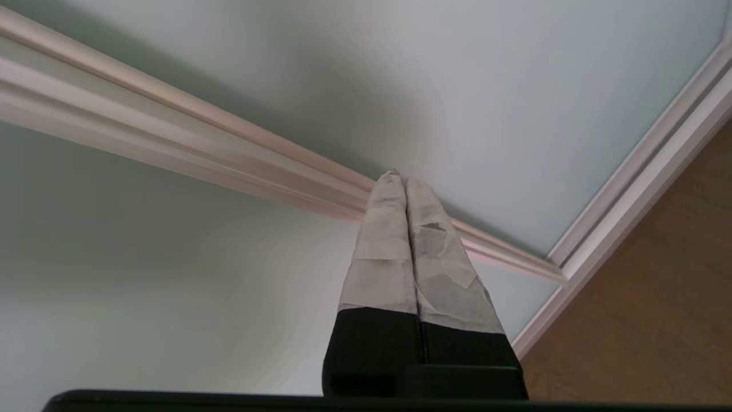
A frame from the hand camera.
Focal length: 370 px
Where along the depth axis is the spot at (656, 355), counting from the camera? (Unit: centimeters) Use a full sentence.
The distance from the camera to the spot at (656, 355) is 54.9 centimeters.
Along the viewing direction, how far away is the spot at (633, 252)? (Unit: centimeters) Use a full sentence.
In this image, the depth of the spot at (633, 252) is roughly 59.7 centimeters.
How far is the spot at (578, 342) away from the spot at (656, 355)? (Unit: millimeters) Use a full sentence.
In the real scene, the spot at (578, 342) and the spot at (656, 355) are separated by 103 millimeters, point to point.
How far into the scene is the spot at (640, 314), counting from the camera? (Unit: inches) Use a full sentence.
The range from the camera to the spot at (640, 314) is 22.5 inches.
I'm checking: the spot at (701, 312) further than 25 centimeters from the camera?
Yes
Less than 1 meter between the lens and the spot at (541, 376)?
Yes
